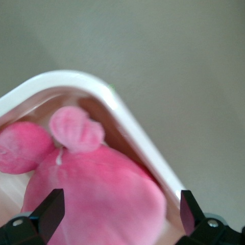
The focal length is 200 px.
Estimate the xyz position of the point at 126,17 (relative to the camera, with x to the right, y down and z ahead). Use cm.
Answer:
(0.8, -17.1, 32.2)

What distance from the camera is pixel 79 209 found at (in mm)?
201

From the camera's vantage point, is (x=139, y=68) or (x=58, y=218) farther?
(x=139, y=68)

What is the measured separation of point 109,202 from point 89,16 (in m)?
0.274

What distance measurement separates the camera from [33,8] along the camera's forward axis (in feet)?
0.985

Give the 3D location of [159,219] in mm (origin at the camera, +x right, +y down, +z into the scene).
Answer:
(41, 105, 211)

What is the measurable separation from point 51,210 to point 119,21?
0.294 m

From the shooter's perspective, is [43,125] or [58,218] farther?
[43,125]

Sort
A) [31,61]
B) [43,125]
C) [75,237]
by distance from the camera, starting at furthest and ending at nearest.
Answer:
[31,61], [43,125], [75,237]

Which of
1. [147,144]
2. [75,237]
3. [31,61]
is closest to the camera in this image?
[75,237]

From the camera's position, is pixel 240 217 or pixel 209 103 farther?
pixel 240 217

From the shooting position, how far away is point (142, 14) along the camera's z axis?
325 mm

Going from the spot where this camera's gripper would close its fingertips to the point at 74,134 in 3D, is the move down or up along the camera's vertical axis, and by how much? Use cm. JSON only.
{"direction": "up", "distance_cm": 4.7}

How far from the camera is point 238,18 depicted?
0.355 m

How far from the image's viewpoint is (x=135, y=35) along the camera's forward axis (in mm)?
327

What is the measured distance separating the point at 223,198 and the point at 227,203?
0.053 feet

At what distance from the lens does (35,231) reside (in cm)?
10.3

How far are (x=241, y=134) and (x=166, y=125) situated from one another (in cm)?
16.4

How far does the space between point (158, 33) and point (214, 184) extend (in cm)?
30.4

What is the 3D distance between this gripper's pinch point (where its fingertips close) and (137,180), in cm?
5.2

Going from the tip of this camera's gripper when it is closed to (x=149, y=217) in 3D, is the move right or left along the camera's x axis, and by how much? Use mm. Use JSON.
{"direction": "right", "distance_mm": 27}

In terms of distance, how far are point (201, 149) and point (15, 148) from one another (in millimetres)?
303

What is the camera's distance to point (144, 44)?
0.330m

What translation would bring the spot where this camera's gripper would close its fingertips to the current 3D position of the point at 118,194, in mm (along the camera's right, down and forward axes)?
(-6, 15, 43)

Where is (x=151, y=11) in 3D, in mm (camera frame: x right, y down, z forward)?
(50, -186, 327)

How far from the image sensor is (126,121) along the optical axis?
24.0 centimetres

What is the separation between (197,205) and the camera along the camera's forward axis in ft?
0.395
